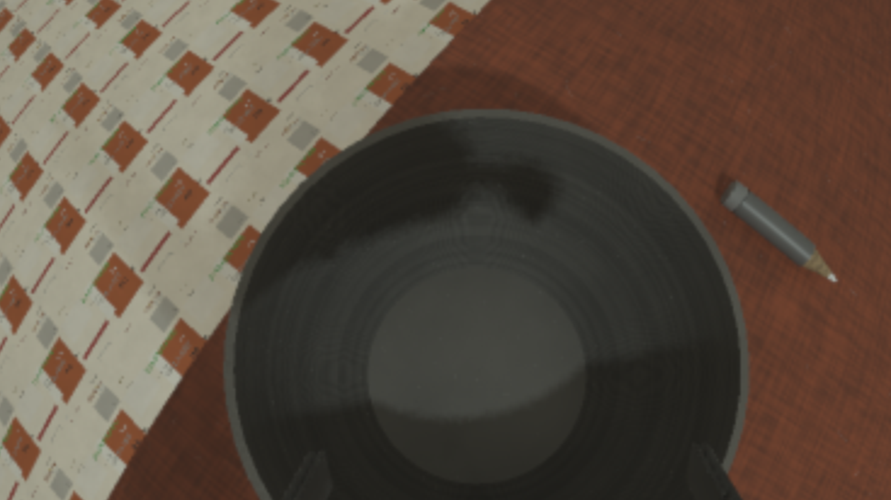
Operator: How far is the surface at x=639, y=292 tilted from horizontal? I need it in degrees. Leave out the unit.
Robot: 68
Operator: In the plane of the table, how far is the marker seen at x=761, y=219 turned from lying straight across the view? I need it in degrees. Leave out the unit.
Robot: 38
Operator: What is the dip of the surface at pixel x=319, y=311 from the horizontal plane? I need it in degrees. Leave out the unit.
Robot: 66
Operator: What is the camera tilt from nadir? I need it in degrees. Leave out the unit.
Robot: 17
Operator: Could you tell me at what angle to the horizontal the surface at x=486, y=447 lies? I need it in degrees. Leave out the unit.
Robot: 0
